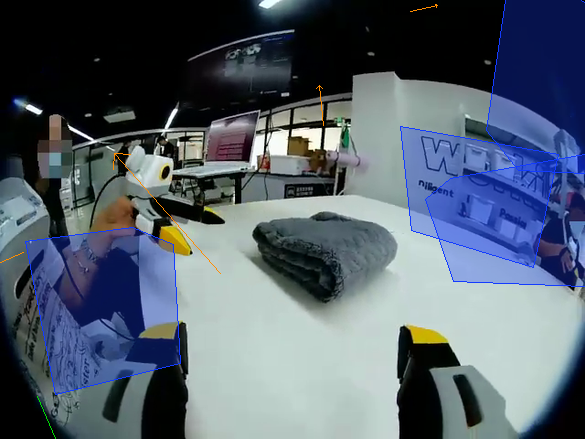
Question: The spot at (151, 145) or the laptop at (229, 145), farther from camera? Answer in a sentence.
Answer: The spot at (151, 145) is deeper.

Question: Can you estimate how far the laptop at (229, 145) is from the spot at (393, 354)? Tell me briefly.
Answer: 87.6 centimetres or so.

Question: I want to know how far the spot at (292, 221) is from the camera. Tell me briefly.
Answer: 28.9 centimetres from the camera.

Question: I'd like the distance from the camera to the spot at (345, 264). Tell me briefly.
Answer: About 18.6 centimetres.

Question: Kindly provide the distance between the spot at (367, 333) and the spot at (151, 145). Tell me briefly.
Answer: roughly 354.8 centimetres

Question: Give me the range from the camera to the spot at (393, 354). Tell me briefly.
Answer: Estimated at 15.2 centimetres.

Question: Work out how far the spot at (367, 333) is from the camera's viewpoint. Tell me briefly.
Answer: Maybe 18.5 centimetres.

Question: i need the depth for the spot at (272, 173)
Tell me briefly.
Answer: Close to 235.3 centimetres.

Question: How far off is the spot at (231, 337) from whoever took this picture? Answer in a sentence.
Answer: It's roughly 16.9 centimetres from the lens.

